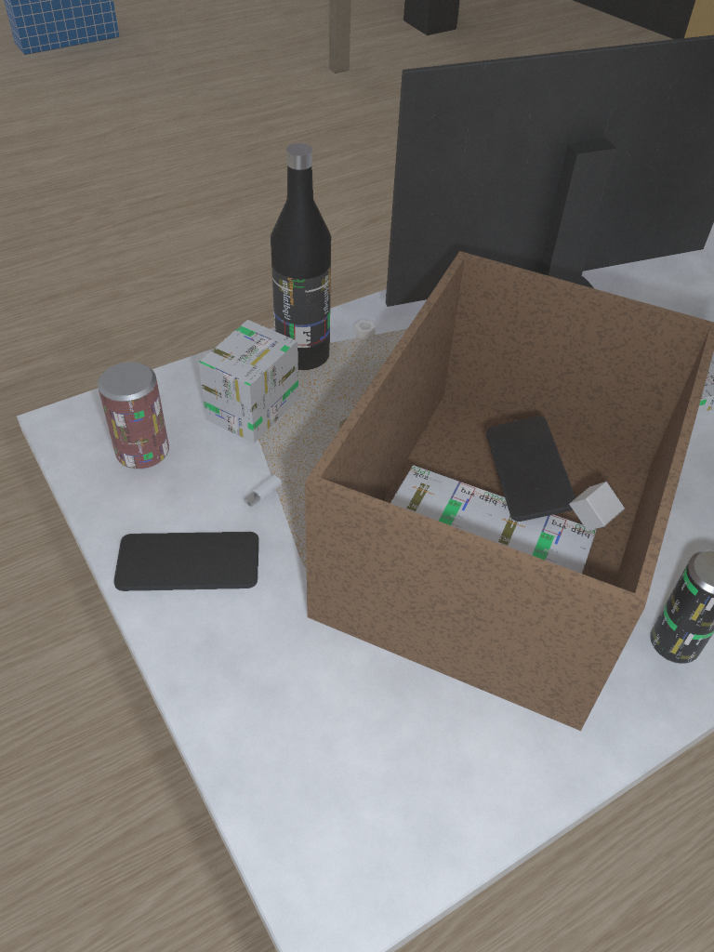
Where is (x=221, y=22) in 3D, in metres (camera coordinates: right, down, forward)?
(-0.564, -1.890, 3.551)

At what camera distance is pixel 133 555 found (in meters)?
0.948

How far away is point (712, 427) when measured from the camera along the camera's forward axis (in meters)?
1.129

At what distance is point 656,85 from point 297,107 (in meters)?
2.275

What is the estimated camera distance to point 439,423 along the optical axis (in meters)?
1.111

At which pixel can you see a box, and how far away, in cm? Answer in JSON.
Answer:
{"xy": [250, 380], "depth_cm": 101.1}

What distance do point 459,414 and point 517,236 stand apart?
0.250m

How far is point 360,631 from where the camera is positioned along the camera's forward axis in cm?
88.5

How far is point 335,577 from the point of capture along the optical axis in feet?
2.736

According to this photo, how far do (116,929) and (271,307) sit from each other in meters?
1.520

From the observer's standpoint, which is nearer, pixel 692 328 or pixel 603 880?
pixel 692 328

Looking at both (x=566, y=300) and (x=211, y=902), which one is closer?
(x=566, y=300)

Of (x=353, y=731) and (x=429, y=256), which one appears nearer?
(x=353, y=731)

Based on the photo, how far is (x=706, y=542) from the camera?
0.999 metres

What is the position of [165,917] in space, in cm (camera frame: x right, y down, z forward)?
(-28.9, 66.3, 128.0)

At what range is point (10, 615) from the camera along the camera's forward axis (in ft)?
5.308

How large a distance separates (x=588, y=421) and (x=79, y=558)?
1.088 meters

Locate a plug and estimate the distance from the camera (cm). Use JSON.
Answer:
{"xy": [263, 490], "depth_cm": 101.0}

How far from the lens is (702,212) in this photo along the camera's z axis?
121.3 centimetres
